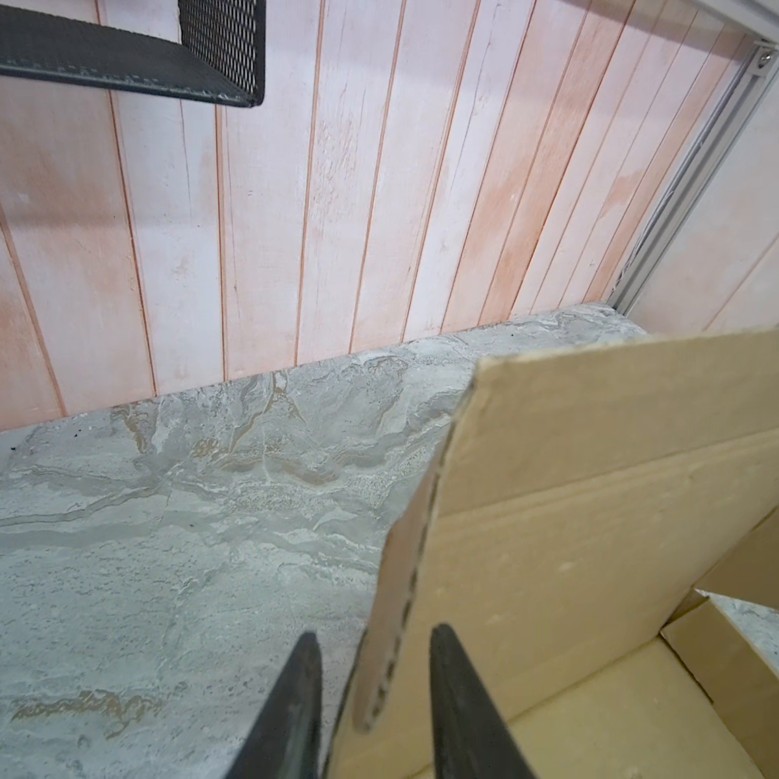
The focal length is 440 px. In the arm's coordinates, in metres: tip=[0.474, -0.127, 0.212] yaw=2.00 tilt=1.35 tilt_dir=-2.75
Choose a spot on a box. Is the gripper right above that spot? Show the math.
Box: at (550, 572)
Where the gripper would land: (365, 670)
Error right in the image: about 0.067 m
Error up in the image: about 0.042 m
Image right, in the arm's axes = (cos(yaw), sin(yaw)) = (cos(2.00), sin(2.00)) = (-0.416, 0.909)
Image up, in the arm's axes = (-sin(yaw), cos(yaw)) = (-0.909, -0.416)
Move = error right * image right + error up * image up = 0.067 * (-0.416, 0.909) + 0.042 * (-0.909, -0.416) = (-0.066, 0.043) m
New position = tip + move = (0.474, -0.127) + (-0.066, 0.043) = (0.408, -0.084) m
Length of the move = sqrt((-0.066)^2 + 0.043^2) = 0.079 m
Lined up (within 0.02 m)? 0.079 >= 0.02, so no
